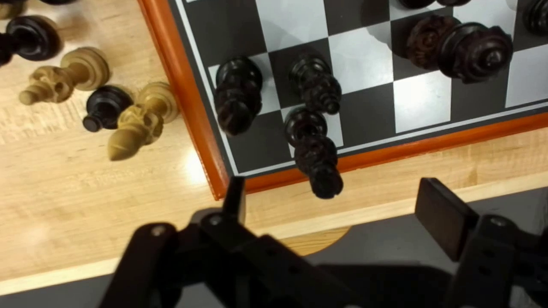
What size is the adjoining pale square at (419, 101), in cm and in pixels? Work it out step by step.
Physical size ≈ 4.0 cm
Edges: (394, 107), (451, 94)
Apparent size = √((451 - 394)² + (107 - 94)²) = 58 px
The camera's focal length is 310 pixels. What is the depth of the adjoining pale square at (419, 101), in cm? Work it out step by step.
Distance from the camera = focal length × physical size / apparent size = 310 × 4.0 / 58 = 21.4 cm
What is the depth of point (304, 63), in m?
0.20
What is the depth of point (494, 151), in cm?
26.3
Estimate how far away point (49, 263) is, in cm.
30.8
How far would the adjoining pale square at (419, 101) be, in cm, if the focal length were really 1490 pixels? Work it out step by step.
Distance from the camera = focal length × physical size / apparent size = 1490 × 4.0 / 58 = 102.8 cm
